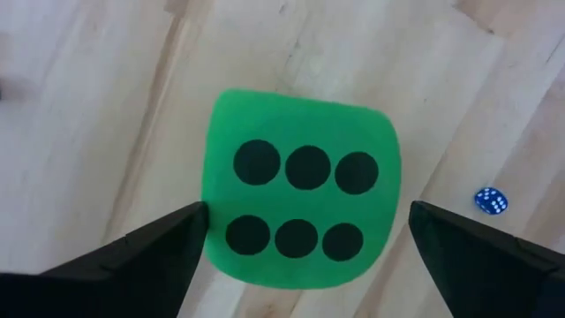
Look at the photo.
[request] Which sideways nudge to the green die seen at 301,181 is the risky one with the tiny blue die seen at 491,200 nearby, right or left from the camera's view?
[reply] right
[request] Does the green die seen at 301,181 fail to be nearer the lens than the tiny blue die seen at 491,200?
[reply] no
[request] Which side of the green die seen at 301,181, right or left, should a spoon go if it must sit between the green die seen at 301,181 and the tiny blue die seen at 491,200 in the picture?
[reply] right
